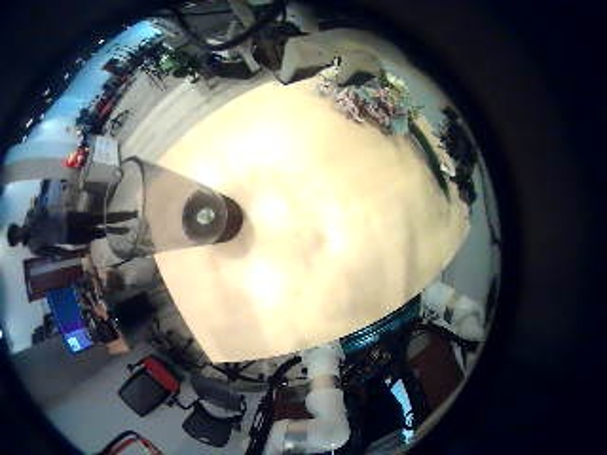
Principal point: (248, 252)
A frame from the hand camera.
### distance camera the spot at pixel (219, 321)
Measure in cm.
Depth: 41.2cm.

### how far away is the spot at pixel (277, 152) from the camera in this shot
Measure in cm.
Looks like 29.4cm.

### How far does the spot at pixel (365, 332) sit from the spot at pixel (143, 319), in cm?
roughly 248.0cm

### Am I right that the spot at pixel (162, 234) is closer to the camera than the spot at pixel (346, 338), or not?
yes

